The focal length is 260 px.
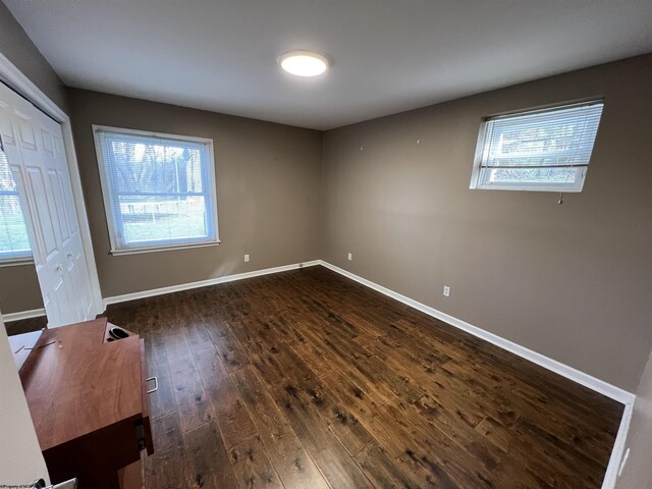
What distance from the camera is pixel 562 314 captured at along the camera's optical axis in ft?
7.25

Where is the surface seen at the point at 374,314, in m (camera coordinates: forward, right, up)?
(3.17, 0.59, -0.84)

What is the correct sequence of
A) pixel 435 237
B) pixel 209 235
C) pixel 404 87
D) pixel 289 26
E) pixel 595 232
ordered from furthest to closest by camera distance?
pixel 209 235 > pixel 435 237 > pixel 404 87 > pixel 595 232 > pixel 289 26

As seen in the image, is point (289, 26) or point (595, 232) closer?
point (289, 26)

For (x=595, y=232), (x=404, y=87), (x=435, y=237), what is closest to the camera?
(x=595, y=232)

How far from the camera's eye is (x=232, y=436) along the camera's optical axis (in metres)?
1.61

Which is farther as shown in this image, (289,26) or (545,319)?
(545,319)

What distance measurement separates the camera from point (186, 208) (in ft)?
11.6

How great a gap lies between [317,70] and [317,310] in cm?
247

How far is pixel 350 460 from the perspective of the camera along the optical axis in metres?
1.49

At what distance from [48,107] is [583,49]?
12.6 ft

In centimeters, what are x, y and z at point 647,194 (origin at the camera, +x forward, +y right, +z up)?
(180, 220, 35)

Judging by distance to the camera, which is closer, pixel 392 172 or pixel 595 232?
pixel 595 232

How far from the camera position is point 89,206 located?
2932 millimetres

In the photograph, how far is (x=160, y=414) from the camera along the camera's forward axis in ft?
5.74

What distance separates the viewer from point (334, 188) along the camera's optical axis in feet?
14.8

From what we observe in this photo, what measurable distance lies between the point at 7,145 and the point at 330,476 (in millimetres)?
2425

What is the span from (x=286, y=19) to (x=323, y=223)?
138 inches

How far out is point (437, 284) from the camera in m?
3.11

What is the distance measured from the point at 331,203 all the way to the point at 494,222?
2.64 metres

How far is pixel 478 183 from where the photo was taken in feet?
8.82

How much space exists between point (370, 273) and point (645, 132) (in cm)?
293

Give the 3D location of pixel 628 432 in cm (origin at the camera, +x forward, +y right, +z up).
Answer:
(160, 185, -115)
